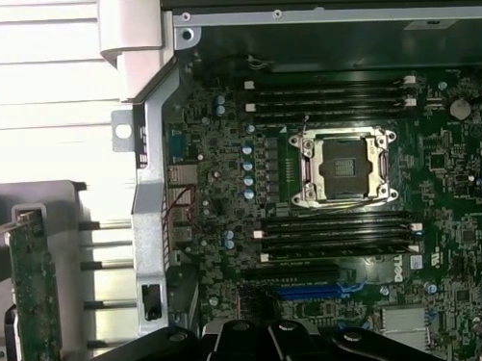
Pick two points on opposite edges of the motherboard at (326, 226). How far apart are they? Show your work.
Actual span ≈ 24.5 cm
Opposite edges: (326, 73), (326, 329)
Apparent span = 329 - 73 = 256 px
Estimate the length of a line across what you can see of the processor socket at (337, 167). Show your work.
Actual span ≈ 8.4 cm
Opposite edges: (300, 170), (387, 165)
Apparent span = √((387 - 300)² + (170 - 165)²) = 87 px
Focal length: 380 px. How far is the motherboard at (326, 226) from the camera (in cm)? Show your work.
Distance from the camera = focal length · actual span / apparent span = 380 · 24.5 / 256 = 36.4 cm
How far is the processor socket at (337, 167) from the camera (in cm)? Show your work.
Distance from the camera = focal length · actual span / apparent span = 380 · 8.4 / 87 = 36.7 cm
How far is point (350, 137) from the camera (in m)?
0.358
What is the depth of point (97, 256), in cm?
37.6
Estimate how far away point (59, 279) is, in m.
0.368
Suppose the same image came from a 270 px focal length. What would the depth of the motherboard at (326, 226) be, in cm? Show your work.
Distance from the camera = focal length · actual span / apparent span = 270 · 24.5 / 256 = 25.8 cm
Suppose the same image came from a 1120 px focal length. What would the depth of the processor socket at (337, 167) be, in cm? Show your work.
Distance from the camera = focal length · actual span / apparent span = 1120 · 8.4 / 87 = 108.1 cm
